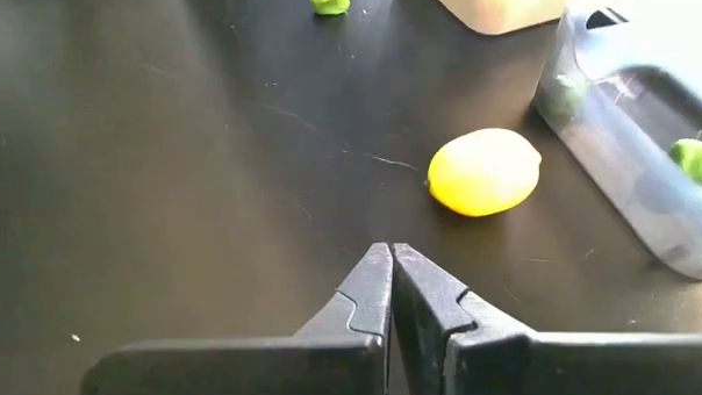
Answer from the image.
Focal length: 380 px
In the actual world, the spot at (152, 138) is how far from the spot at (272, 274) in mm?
147

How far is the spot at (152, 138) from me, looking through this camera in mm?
283

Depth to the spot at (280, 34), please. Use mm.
359

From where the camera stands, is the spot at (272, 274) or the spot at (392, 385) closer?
spot at (392, 385)

